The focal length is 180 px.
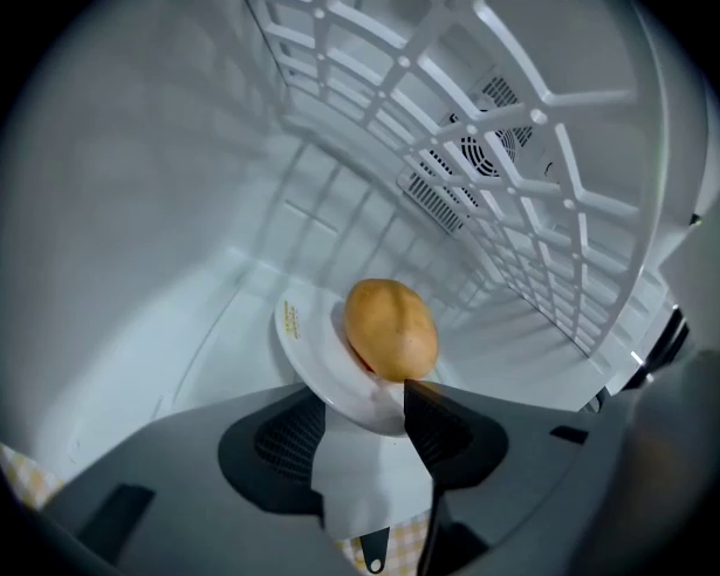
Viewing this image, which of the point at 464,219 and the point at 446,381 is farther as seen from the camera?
the point at 446,381

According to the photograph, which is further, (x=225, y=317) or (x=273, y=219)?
(x=273, y=219)

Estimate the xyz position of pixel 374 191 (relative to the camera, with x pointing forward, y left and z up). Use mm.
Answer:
(163, -13, 96)

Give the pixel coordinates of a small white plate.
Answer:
[307,342]

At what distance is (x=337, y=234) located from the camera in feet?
0.584

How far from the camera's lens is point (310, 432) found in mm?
75

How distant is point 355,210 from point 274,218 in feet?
0.263

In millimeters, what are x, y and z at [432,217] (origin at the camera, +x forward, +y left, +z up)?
(184, -82, 81)

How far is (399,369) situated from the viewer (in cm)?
10.4

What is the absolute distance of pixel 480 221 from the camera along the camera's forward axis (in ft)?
0.443

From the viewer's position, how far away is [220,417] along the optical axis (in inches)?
2.43

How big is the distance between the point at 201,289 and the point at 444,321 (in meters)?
0.308

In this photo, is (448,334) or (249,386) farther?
(448,334)

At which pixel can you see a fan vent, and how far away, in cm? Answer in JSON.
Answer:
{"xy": [479, 157], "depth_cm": 14.0}

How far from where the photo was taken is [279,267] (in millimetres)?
183

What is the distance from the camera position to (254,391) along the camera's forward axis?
84 mm

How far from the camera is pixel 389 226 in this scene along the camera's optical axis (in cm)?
18.3

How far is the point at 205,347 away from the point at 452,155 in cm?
18.2

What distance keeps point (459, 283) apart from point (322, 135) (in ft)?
0.811
